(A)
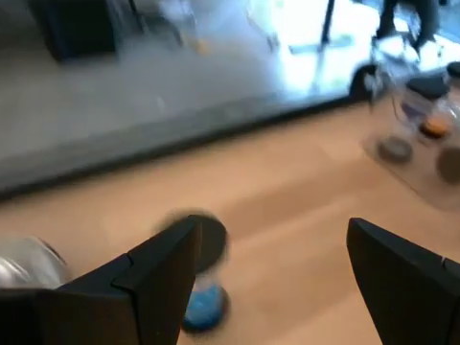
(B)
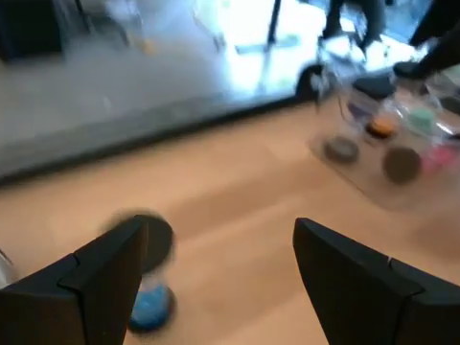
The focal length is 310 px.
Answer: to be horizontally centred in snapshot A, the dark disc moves left.
